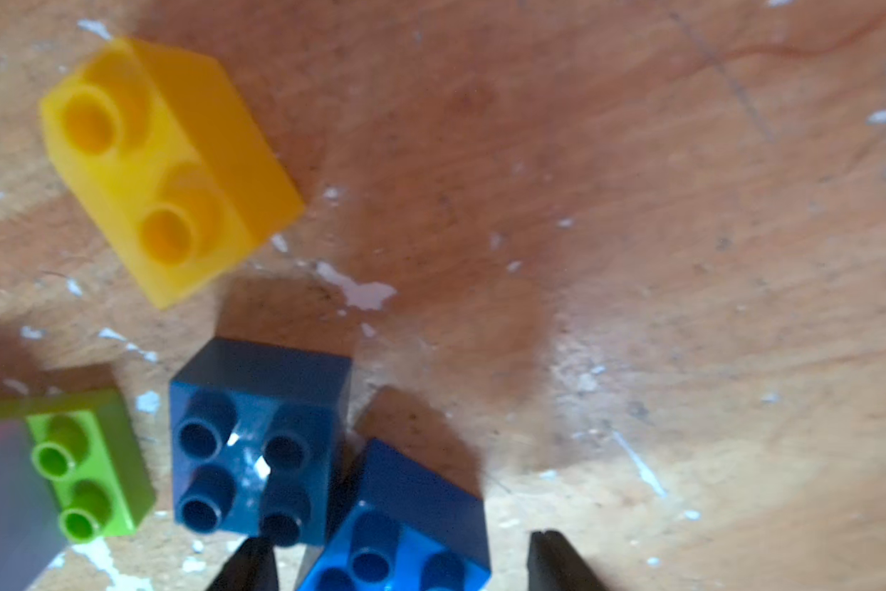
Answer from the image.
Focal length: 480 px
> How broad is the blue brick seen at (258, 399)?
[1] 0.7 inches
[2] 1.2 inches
2
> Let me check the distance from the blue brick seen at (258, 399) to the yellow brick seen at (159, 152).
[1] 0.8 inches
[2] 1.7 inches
2
